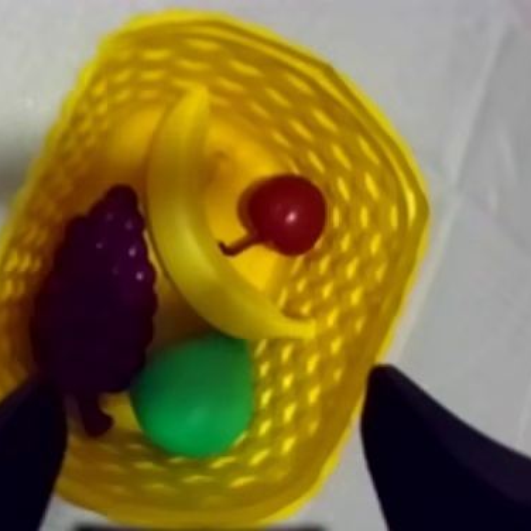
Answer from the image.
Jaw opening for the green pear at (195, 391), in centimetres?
about 6.4 cm
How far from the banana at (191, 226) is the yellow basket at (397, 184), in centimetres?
about 10.8 cm
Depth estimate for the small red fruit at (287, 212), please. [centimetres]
about 29.7 cm
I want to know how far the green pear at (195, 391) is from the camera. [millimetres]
about 265 mm
